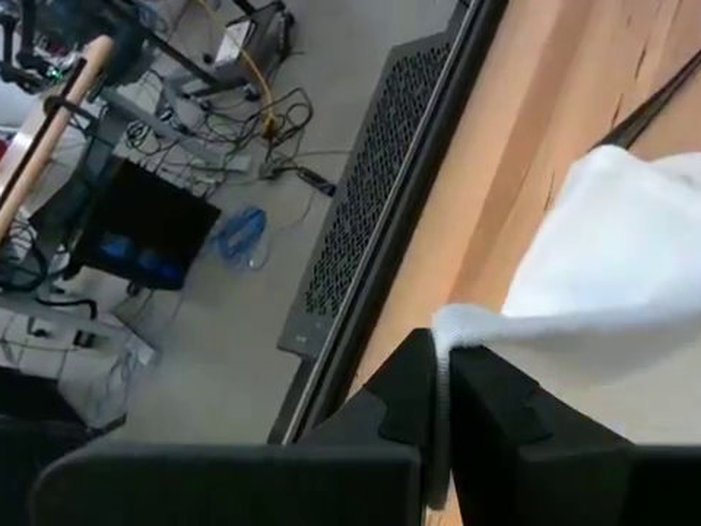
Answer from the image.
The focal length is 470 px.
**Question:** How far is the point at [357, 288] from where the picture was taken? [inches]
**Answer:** 14.1

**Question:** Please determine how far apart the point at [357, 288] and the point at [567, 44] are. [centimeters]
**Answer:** 23.8

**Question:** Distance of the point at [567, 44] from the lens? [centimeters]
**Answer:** 33.3

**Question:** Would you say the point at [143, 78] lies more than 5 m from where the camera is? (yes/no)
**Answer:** No.

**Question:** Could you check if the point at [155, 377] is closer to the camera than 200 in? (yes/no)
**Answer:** Yes.

